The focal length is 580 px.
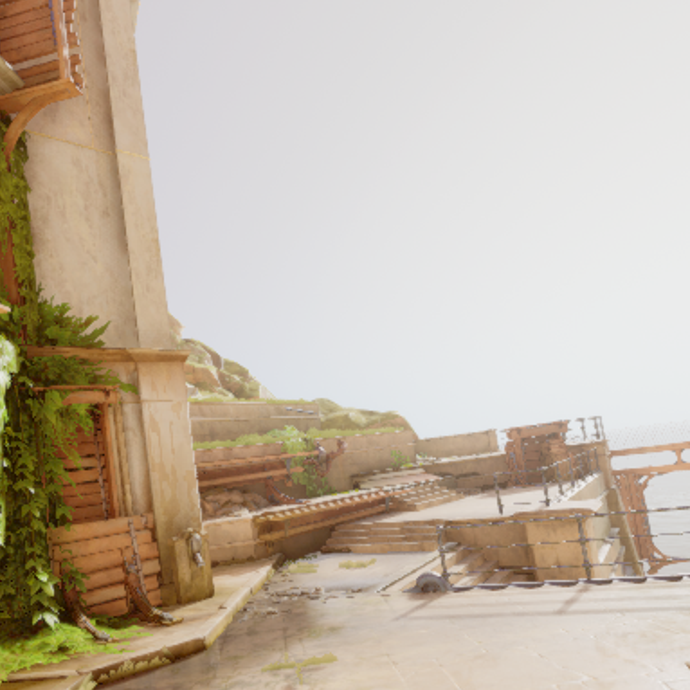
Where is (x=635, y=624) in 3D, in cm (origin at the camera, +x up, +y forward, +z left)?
(-322, 665, -326)

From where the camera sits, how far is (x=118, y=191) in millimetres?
10931

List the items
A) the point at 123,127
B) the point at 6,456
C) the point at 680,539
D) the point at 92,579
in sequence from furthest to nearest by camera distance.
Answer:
the point at 680,539 > the point at 123,127 > the point at 92,579 > the point at 6,456

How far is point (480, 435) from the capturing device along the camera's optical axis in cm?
2860

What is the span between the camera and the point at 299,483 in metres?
18.4

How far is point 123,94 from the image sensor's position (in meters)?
11.4

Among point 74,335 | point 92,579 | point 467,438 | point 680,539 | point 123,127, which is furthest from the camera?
point 680,539

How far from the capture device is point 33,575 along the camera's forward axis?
287 inches

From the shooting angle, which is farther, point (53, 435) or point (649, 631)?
point (53, 435)

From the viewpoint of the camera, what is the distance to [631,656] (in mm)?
5683

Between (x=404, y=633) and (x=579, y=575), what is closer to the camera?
(x=404, y=633)

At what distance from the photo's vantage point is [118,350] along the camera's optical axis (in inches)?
381

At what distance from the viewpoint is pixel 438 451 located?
2778 centimetres

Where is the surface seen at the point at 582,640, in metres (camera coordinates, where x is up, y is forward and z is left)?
(-3.25, 6.25, -2.56)

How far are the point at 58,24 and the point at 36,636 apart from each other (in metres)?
9.45

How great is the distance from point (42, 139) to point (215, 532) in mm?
8840

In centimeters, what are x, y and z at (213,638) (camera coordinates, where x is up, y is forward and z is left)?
(-409, 734, 183)

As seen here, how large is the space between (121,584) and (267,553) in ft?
16.9

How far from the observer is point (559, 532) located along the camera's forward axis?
12463 millimetres

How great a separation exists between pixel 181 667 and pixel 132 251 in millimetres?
7347

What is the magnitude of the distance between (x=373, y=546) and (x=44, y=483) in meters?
8.12

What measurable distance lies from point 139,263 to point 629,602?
944cm

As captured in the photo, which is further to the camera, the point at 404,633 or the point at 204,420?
the point at 204,420
